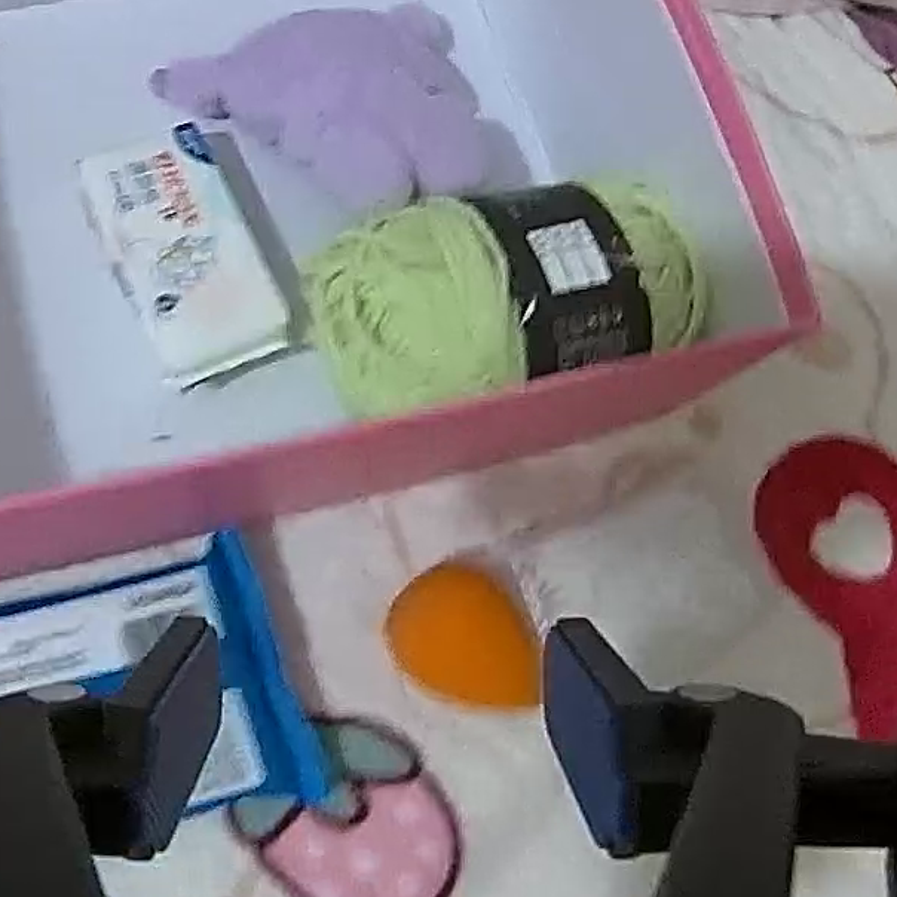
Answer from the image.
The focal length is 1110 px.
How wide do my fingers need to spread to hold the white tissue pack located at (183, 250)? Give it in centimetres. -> 4.5 centimetres
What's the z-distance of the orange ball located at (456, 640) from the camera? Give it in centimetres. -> 34.3 centimetres
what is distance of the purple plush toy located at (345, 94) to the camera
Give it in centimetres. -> 35.1 centimetres
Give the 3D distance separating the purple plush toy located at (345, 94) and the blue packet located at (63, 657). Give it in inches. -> 7.7 inches
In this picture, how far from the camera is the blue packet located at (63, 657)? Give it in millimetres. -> 305 millimetres
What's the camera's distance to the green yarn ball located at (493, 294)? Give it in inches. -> 12.3 inches
